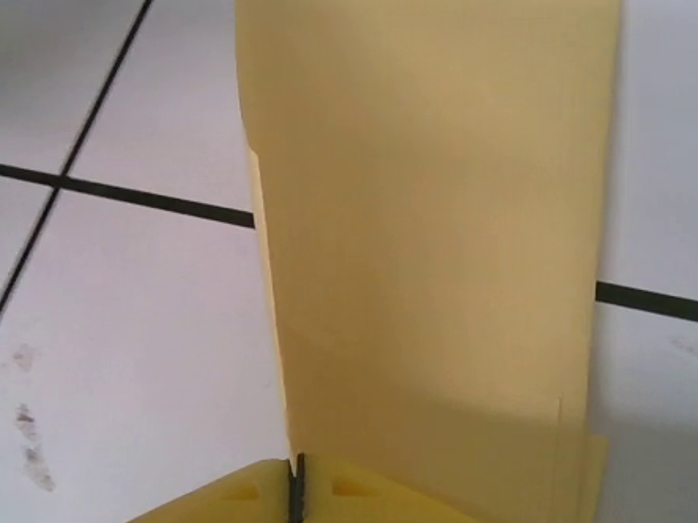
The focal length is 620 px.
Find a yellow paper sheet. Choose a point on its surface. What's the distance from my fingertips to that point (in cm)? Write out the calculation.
Where the fingertips would meet: pixel (298, 494), depth ≈ 9.3 cm
Yellow paper sheet: pixel (427, 109), depth ≈ 13.9 cm
Ahead = object depth − fingertip depth = 13.9 − 9.3 = 4.6 cm
Right of the fingertips ≈ 3.0 cm
Down from the fingertips ≈ -6.9 cm
Total distance = √(ahead² + right² + down²) = √(4.6² + 3.0² + (-6.9)²) = 8.8 cm
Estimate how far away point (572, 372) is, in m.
0.112
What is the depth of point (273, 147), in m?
0.142
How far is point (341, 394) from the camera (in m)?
0.123
